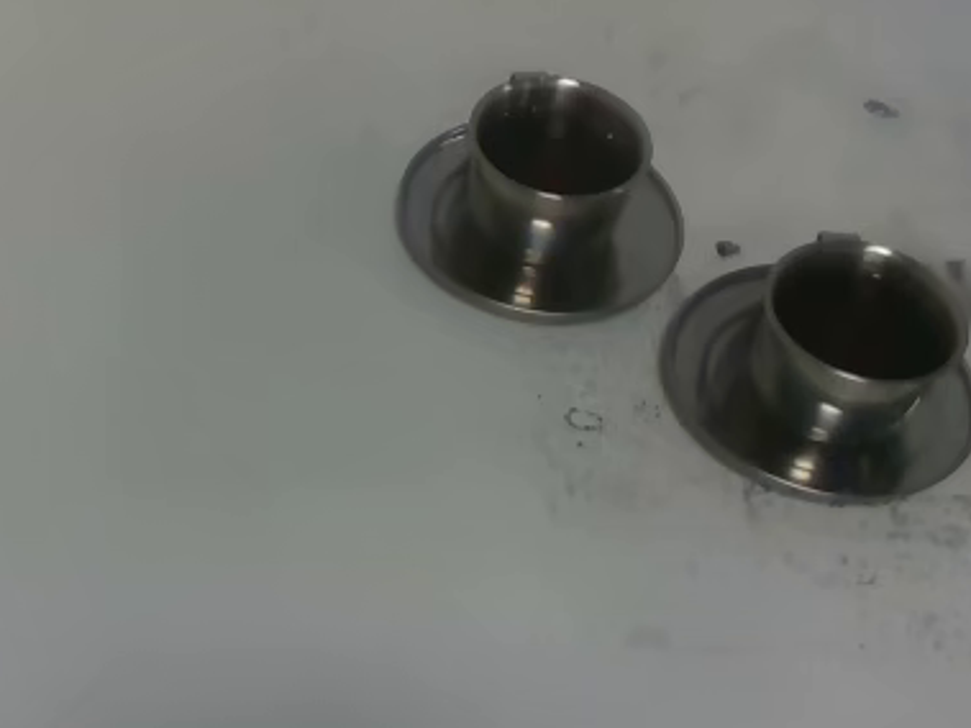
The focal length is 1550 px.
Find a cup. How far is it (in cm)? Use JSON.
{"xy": [859, 331], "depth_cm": 46.4}
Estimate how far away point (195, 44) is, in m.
0.57
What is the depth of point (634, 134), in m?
0.50
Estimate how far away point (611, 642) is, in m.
0.42
